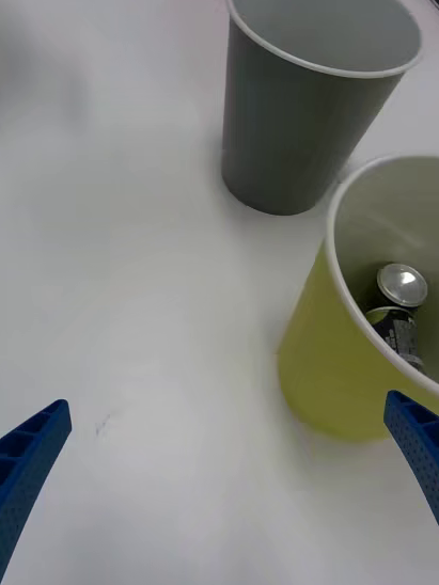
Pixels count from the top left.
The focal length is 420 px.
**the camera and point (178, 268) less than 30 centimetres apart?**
no

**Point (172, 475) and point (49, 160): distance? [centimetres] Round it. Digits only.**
42

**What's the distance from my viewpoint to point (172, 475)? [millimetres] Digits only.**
395

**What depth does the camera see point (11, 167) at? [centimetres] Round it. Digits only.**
53

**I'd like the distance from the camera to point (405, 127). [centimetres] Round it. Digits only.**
70

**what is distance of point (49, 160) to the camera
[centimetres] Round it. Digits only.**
55

